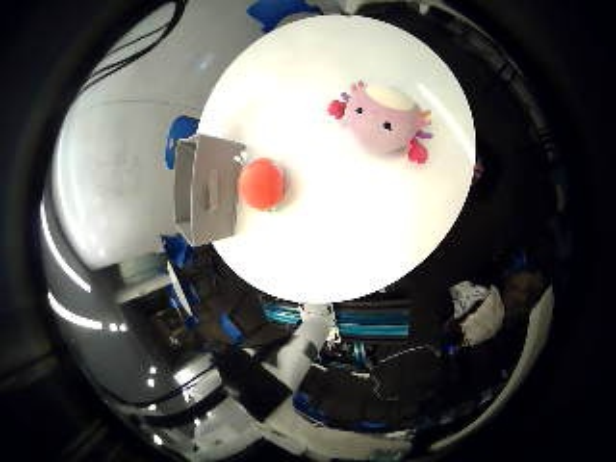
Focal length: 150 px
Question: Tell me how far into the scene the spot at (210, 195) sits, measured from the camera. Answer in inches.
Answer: From the viewpoint of this photo, the spot at (210, 195) is 14.1 in away.

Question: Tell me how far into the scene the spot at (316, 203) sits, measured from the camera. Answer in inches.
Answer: From the viewpoint of this photo, the spot at (316, 203) is 12.8 in away.

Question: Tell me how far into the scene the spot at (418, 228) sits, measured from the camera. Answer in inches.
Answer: From the viewpoint of this photo, the spot at (418, 228) is 9.0 in away.

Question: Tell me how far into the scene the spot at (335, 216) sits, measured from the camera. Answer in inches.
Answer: From the viewpoint of this photo, the spot at (335, 216) is 12.1 in away.

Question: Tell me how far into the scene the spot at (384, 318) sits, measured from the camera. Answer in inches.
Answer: From the viewpoint of this photo, the spot at (384, 318) is 13.7 in away.

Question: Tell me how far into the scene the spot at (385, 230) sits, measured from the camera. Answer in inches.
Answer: From the viewpoint of this photo, the spot at (385, 230) is 10.3 in away.

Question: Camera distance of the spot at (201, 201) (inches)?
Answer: Seen from the camera, the spot at (201, 201) lies at a depth of 13.7 in.

